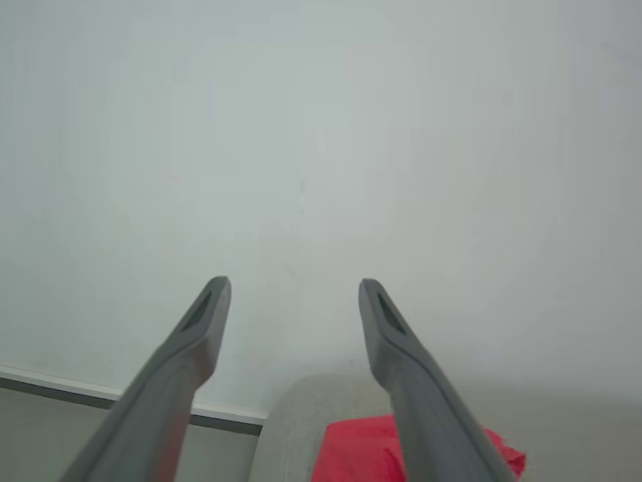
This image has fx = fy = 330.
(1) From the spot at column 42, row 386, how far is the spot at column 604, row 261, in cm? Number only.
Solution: 117.7
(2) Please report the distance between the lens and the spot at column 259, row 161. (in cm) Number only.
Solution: 49.3
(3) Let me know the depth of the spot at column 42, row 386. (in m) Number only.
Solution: 0.715
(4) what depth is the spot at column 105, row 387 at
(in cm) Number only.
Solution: 70.0
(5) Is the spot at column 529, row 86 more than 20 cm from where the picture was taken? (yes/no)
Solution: yes
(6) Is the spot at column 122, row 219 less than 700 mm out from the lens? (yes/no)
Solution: yes
